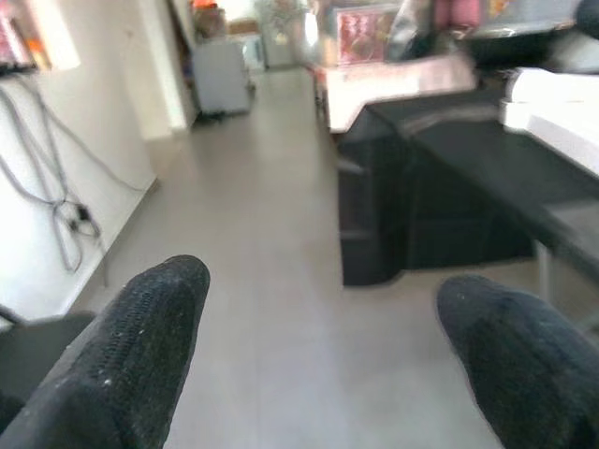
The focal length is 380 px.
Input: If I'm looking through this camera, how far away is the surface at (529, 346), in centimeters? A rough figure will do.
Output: Its depth is about 7 cm.
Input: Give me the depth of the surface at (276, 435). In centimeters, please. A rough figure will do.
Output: Approximately 87 cm.
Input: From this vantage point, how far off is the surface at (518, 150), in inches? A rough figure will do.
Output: Close to 20 in.
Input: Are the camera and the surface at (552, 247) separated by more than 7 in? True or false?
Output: true
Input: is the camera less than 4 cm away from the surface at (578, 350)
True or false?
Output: false
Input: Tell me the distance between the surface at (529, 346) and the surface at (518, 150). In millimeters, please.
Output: Approximately 516 mm.
